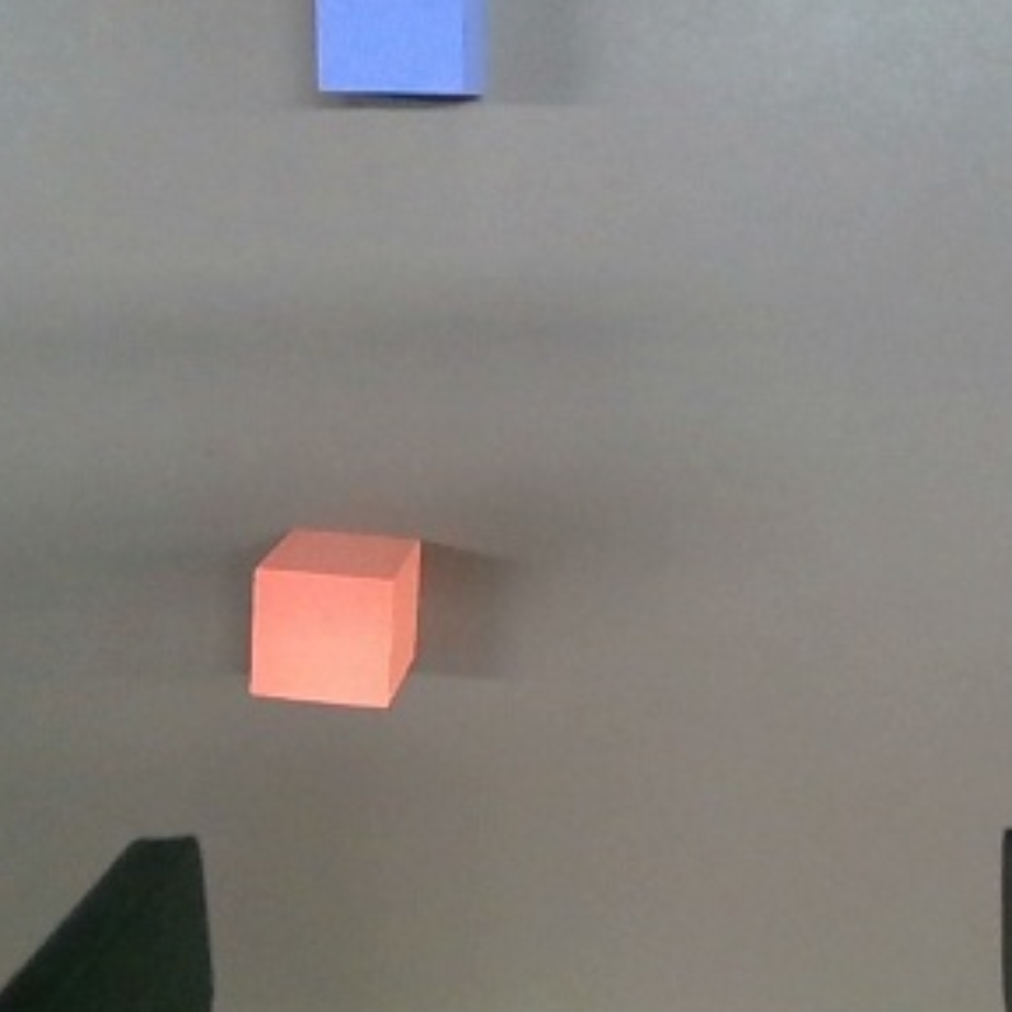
What's the camera's distance to the blue block at <393, 5>?
Judging by eye, the blue block at <393, 5> is 54.6 centimetres from the camera.
How far does the blue block at <393, 5> sit from the orange block at <330, 593>?
In the real scene, the orange block at <330, 593> and the blue block at <393, 5> are separated by 25.3 centimetres, point to point.
how wide the orange block at <330, 593> is?
In reality, the orange block at <330, 593> is 7.0 centimetres wide.
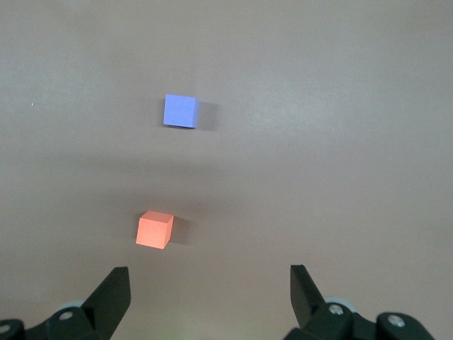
What's the camera's distance to the blue block?
Judging by eye, the blue block is 55.3 centimetres from the camera.
how wide the blue block is?
In reality, the blue block is 6.8 centimetres wide.
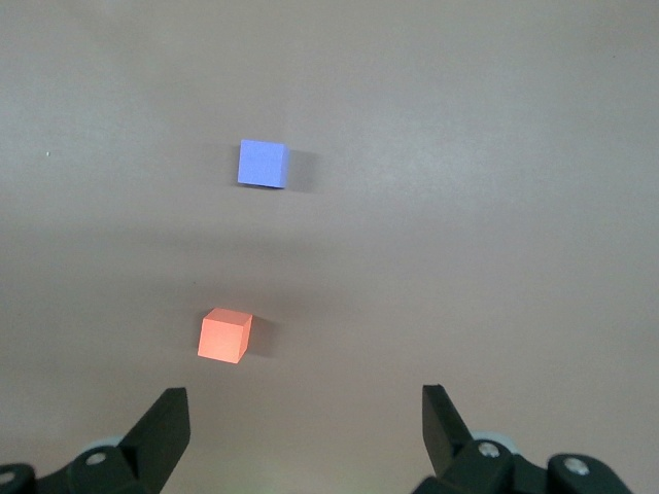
What's the camera's distance to the orange block at <224, 328>?
Judging by eye, the orange block at <224, 328> is 59.4 centimetres from the camera.
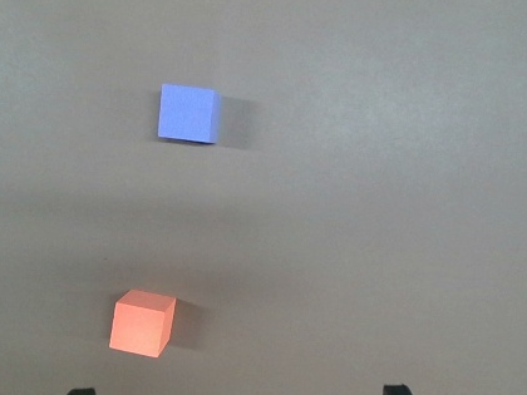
What's the camera's distance to the blue block?
Judging by eye, the blue block is 55.4 centimetres from the camera.
